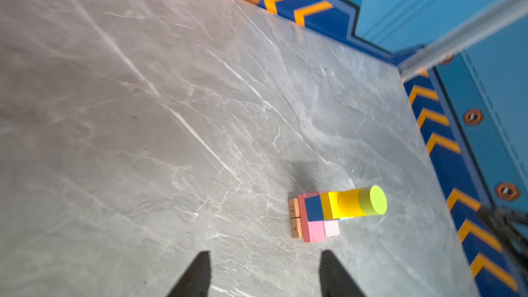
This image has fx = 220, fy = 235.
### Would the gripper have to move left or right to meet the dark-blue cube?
right

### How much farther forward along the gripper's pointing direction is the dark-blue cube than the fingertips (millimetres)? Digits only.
164

